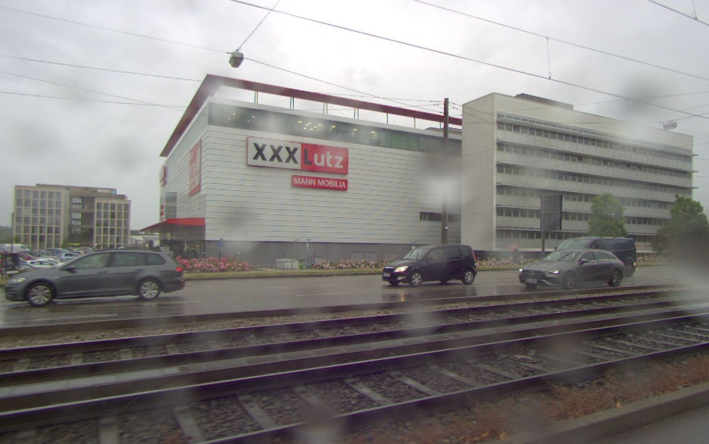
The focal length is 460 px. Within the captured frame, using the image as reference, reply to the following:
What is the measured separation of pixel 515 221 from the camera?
77.6 meters

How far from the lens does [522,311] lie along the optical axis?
11342 mm

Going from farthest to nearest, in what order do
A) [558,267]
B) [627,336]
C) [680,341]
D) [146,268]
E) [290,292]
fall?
[558,267] > [290,292] > [146,268] > [627,336] > [680,341]

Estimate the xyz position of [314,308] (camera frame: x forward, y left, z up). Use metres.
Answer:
(10.41, 0.91, -1.90)

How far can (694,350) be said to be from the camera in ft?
23.6

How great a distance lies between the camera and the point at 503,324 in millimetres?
9344

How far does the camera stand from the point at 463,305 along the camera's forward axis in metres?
12.0

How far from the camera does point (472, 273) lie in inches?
745

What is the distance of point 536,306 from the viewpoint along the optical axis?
39.6ft

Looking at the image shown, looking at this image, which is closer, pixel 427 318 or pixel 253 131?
pixel 427 318

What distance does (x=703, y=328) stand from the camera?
9.20m

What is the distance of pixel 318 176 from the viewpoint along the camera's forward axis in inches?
3079

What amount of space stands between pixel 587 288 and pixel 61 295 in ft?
52.1

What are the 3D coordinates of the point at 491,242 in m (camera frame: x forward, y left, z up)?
(74.75, -22.18, -3.17)

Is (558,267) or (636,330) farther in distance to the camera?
(558,267)

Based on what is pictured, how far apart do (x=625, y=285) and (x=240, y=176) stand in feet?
206

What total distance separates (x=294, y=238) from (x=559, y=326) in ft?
226

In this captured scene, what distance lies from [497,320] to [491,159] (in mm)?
69515

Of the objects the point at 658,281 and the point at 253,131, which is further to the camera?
the point at 253,131

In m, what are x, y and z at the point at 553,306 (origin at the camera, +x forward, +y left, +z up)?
(12.28, -5.29, -2.15)

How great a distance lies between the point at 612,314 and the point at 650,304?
3.21 meters

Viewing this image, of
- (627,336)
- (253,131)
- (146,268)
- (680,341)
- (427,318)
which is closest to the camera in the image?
(680,341)

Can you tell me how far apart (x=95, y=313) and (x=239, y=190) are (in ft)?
201
